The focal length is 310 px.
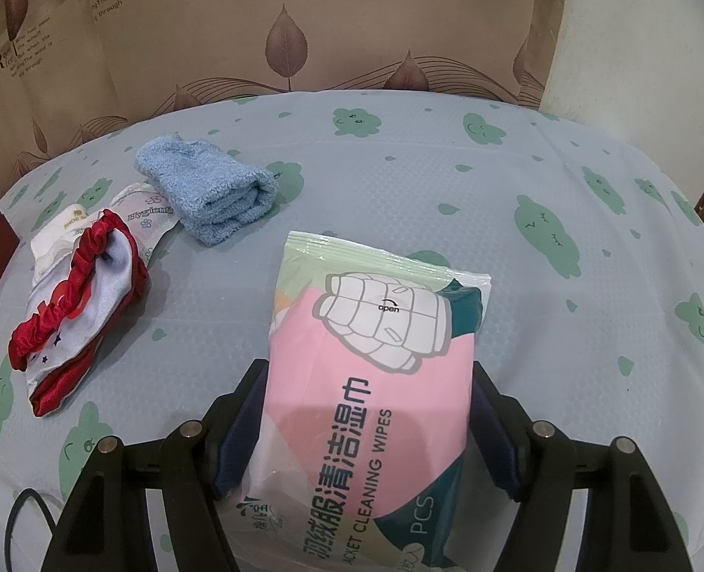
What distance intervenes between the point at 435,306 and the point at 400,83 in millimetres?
318

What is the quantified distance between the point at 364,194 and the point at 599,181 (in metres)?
0.231

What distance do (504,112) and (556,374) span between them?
310mm

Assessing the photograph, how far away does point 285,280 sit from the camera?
0.414 ft

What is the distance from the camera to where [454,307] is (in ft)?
0.354

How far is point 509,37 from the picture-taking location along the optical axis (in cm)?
23.3

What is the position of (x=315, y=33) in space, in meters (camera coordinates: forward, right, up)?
(0.265, -0.044, 0.283)

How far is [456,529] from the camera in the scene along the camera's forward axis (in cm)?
8.1

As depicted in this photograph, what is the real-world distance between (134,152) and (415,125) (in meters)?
0.309

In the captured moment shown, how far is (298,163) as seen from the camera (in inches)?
8.63

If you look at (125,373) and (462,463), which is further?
(125,373)

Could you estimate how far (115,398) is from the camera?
111 millimetres

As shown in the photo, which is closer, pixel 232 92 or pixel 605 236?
pixel 605 236

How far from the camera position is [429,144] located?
236 millimetres

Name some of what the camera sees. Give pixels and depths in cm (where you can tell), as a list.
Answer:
- round-edged table (544, 155): 23.5 cm
- beige curtain (315, 18): 24.9 cm
- plain off-white wall (645, 33)

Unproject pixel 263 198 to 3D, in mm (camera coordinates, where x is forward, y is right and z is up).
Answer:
(174, -52, 51)

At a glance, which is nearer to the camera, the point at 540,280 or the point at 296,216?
the point at 540,280

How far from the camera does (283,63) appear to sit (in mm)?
299
